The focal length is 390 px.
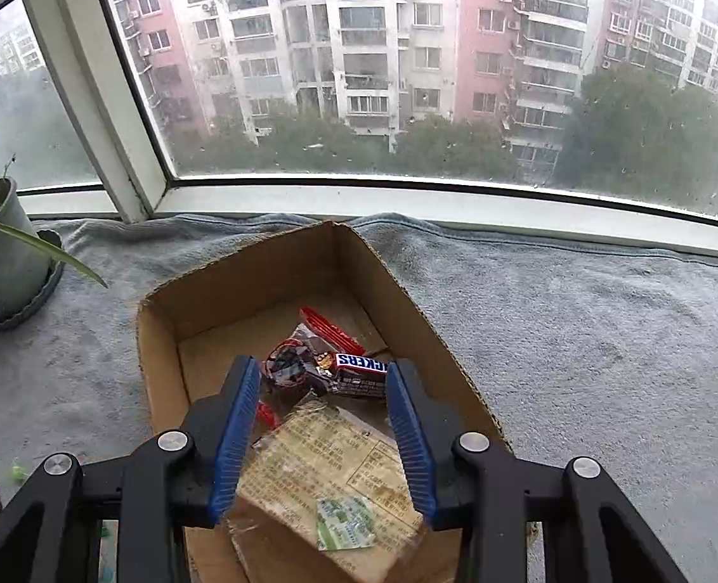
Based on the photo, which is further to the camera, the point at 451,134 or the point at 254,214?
the point at 254,214

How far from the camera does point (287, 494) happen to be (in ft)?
0.642

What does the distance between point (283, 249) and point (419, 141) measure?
6.46 inches

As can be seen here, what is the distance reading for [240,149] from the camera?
364 mm

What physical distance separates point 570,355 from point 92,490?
317mm

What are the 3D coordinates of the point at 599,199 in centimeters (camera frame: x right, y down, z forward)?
(25.9, -9.3, 35.3)

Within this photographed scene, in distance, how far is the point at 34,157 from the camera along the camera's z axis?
37.7cm

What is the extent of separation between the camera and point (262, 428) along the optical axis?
0.793 feet

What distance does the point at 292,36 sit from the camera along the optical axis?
27.0 centimetres

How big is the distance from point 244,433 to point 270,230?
0.296 m

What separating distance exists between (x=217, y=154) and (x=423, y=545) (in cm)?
39.1

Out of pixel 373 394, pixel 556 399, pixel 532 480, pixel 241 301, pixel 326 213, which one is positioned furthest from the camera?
pixel 326 213

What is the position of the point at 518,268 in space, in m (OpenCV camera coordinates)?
(0.147, -0.020, 0.338)

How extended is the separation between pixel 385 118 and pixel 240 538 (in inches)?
13.81

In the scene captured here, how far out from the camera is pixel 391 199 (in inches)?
14.62

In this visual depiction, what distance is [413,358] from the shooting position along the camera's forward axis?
0.260 metres

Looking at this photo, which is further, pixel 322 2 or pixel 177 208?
pixel 177 208

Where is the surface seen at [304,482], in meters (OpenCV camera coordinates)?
(-0.028, 0.107, 0.199)

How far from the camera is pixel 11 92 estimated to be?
29.2 centimetres

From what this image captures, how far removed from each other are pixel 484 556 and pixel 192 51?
383 mm

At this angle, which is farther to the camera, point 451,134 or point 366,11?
point 451,134

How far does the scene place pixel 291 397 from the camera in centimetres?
24.3

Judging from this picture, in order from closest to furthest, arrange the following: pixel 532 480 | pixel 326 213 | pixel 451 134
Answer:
pixel 532 480 < pixel 451 134 < pixel 326 213
